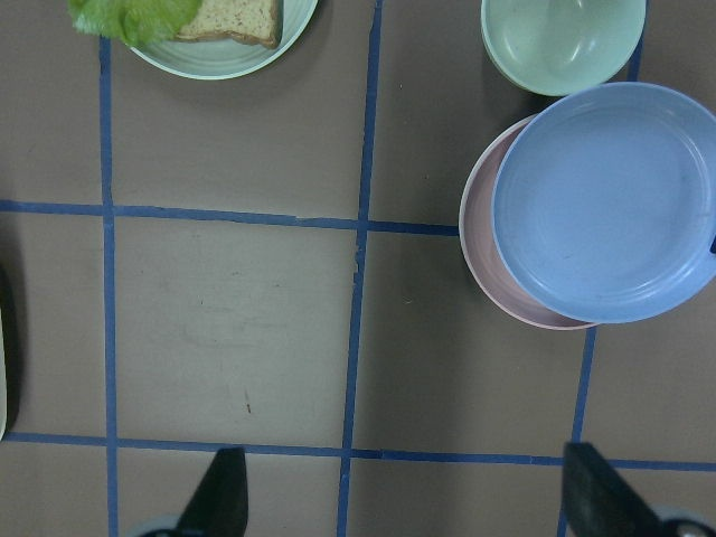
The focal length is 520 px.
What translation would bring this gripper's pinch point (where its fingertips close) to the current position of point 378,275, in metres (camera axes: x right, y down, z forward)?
(0.004, -0.050, 0.350)

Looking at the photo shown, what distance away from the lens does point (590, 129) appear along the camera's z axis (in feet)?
1.412

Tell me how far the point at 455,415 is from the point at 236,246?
0.282 metres

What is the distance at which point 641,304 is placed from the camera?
0.452 metres

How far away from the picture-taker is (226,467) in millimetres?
134

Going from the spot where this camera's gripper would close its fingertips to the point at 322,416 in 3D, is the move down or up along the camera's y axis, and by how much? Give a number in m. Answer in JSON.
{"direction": "down", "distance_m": 0.096}

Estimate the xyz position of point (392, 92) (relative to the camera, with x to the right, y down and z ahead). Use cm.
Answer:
(2.7, -16.3, 48.0)

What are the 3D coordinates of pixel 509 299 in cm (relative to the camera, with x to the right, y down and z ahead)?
(14.0, 3.0, 49.6)

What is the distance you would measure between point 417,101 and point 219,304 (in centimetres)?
27.3

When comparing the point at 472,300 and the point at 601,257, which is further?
the point at 472,300

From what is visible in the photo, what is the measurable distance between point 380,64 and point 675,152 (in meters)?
0.264

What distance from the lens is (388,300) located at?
51.5 cm

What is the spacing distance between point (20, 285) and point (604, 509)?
544 millimetres

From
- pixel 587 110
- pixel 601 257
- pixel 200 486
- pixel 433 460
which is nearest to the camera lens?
pixel 200 486

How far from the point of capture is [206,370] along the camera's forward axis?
0.521m

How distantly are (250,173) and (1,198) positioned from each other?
9.23 inches

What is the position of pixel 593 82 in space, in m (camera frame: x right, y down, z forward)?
(0.198, -0.160, 0.445)

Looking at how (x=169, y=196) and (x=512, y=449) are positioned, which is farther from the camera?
(x=512, y=449)

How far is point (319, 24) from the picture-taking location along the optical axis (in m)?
0.467

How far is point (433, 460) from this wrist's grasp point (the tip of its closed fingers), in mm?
418

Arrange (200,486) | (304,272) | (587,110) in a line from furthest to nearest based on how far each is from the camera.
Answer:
(304,272) → (587,110) → (200,486)

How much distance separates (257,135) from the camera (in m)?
0.482

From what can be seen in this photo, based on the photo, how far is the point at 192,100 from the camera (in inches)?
18.67

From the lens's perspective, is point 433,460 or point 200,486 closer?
point 200,486

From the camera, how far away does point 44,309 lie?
505mm

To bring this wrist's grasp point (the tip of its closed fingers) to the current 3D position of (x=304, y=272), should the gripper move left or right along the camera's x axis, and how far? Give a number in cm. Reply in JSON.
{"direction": "left", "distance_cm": 6.9}

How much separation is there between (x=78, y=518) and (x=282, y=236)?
0.374 metres
